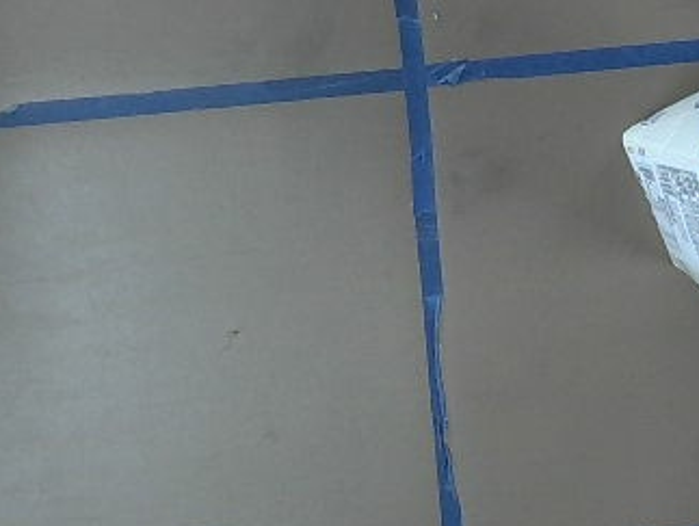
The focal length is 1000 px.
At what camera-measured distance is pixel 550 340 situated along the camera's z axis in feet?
1.54

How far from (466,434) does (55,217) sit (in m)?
0.21

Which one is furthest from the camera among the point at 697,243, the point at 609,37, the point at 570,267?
the point at 570,267

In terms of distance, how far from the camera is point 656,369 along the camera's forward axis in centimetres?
47.1

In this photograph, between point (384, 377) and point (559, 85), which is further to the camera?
point (384, 377)

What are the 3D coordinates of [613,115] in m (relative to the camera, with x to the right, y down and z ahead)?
(0.119, -0.066, 0.441)

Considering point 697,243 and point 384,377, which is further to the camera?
point 384,377

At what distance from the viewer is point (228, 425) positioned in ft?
1.60

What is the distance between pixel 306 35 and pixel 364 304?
0.13 meters

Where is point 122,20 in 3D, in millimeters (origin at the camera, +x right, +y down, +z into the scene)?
(-98, -105, 440)

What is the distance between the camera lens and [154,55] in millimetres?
444

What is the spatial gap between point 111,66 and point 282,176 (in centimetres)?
8.8

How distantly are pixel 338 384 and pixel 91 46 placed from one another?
0.19 meters

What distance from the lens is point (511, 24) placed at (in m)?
0.43

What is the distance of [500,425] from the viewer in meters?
0.48

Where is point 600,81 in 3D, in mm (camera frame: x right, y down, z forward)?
(113, -82, 437)

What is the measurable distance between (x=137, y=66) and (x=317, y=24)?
0.264 ft

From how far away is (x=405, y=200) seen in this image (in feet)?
1.50

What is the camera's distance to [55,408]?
0.49 m

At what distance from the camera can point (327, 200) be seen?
45.7cm

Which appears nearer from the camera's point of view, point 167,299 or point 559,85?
point 559,85

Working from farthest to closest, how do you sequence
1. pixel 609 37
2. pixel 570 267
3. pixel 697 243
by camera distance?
pixel 570 267 > pixel 609 37 > pixel 697 243

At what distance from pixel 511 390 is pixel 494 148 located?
117 millimetres
